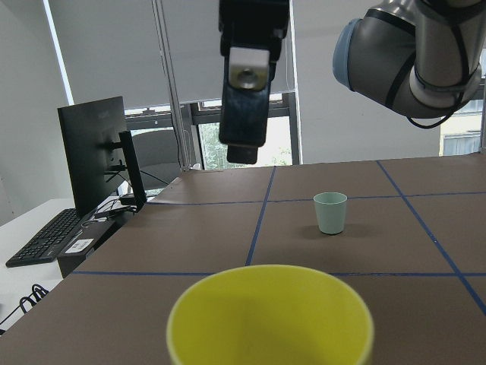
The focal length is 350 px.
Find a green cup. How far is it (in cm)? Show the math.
Pixel: (329, 204)
Edges: (330, 192), (330, 233)
Apparent span = 233 - 192 = 41 px
Physical span ~ 10.3 cm
Distance from the camera = focal length * physical span / apparent span = 350 * 10.3 / 41 = 87.9 cm
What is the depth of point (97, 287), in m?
0.726
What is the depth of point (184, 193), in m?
1.238
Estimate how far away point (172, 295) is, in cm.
67.2
